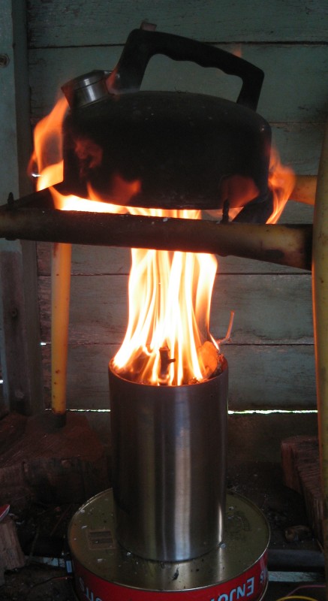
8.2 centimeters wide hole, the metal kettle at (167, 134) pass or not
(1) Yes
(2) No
(2)
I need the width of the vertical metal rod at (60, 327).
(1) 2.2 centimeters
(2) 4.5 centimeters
(1)
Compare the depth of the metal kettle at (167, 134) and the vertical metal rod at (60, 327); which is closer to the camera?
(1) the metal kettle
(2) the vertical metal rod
(1)
